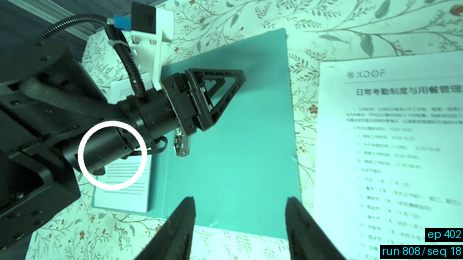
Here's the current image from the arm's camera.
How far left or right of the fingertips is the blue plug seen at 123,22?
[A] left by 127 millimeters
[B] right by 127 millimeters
[A] left by 127 millimeters
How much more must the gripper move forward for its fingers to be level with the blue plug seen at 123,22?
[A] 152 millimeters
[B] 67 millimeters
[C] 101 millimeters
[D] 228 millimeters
[A] 152 millimeters
